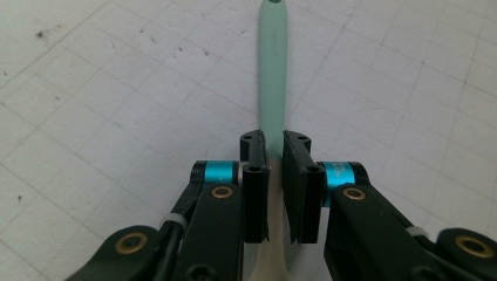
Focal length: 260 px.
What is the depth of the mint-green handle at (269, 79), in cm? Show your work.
Actual span ≈ 1.3 cm
Opposite edges: (259, 79), (285, 79)
Span in the image = 285 − 259 = 26 px
Distance = focal length × actual span ÷ span in the image = 260 × 1.3 ÷ 26 = 13.0 cm
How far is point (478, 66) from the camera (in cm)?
14.2
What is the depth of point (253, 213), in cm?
7.5
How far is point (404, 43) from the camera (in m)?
0.146
